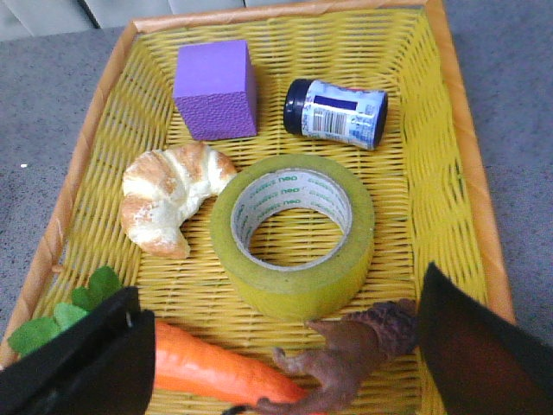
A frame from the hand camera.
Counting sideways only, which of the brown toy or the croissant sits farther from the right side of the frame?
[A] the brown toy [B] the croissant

B

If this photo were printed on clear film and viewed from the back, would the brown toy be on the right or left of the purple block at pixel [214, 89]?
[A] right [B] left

B

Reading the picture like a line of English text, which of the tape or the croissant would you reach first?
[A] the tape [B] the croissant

B

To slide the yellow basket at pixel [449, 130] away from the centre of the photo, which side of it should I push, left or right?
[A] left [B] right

A

